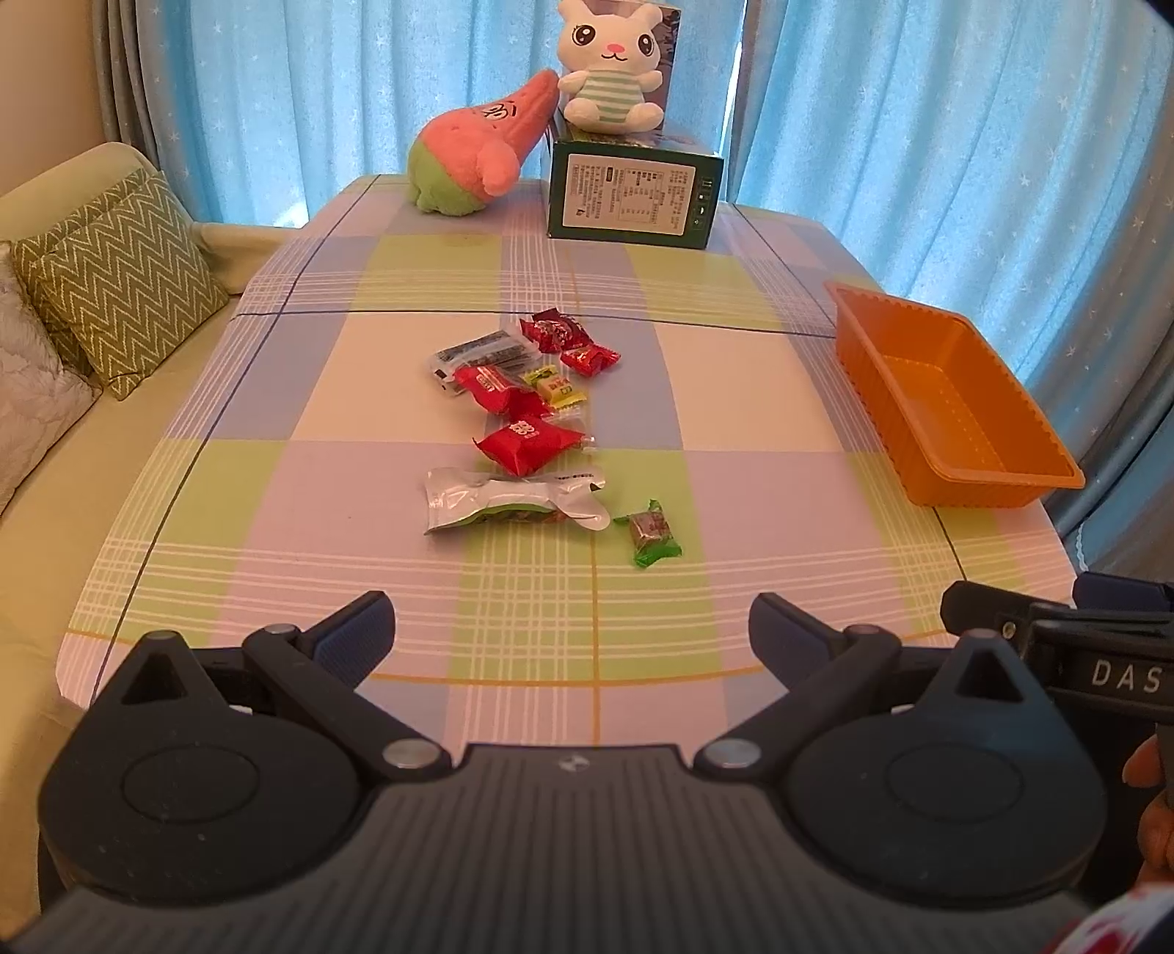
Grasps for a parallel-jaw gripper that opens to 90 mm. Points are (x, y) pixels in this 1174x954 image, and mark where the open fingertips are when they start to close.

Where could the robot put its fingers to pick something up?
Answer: [[569, 346], [619, 387]]

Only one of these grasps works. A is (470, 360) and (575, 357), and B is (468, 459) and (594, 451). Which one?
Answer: B

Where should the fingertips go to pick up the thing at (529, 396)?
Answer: [[467, 453], [593, 458]]

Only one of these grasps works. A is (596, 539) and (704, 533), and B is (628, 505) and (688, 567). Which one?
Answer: B

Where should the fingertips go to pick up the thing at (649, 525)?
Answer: [[626, 503], [668, 574]]

